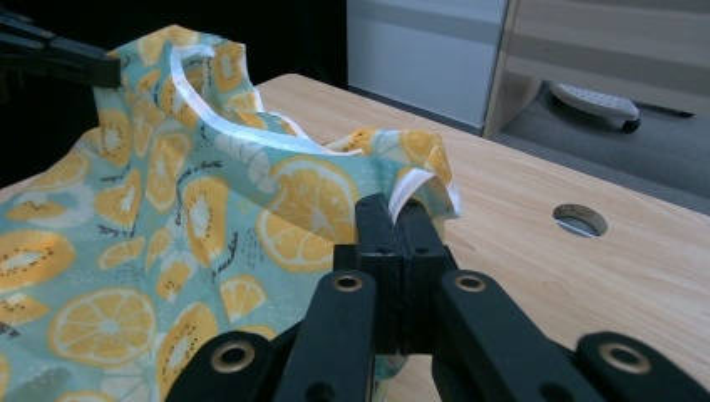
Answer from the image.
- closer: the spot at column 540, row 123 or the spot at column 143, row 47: The spot at column 143, row 47.
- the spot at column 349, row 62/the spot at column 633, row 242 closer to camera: The spot at column 633, row 242.
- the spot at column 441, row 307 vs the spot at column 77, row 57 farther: The spot at column 77, row 57.
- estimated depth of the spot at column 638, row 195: 0.391 m.
